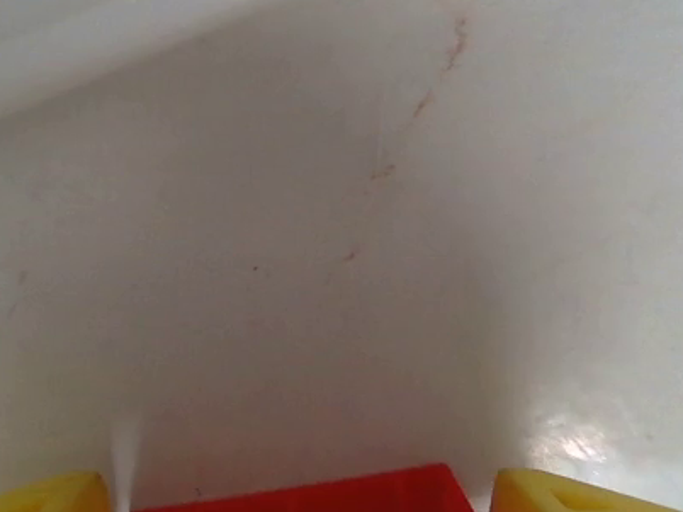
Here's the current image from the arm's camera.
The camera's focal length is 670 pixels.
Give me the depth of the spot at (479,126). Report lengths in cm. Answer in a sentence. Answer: The estimated depth of the spot at (479,126) from the camera is 8.9 cm.
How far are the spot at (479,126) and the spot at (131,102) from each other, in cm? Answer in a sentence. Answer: The spot at (479,126) and the spot at (131,102) sit about 4.5 cm from each other.
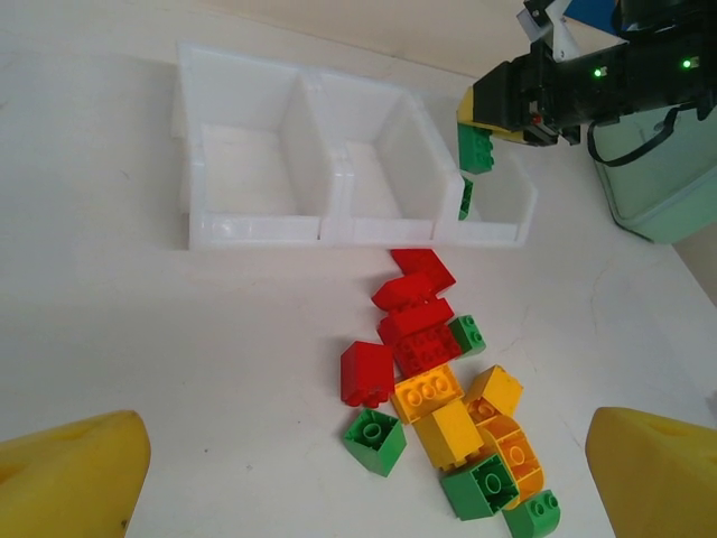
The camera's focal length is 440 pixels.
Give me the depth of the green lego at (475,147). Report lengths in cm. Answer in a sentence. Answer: The estimated depth of the green lego at (475,147) from the camera is 43.9 cm.
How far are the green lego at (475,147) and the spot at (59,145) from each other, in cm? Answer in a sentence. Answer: The green lego at (475,147) and the spot at (59,145) sit about 37.1 cm from each other.
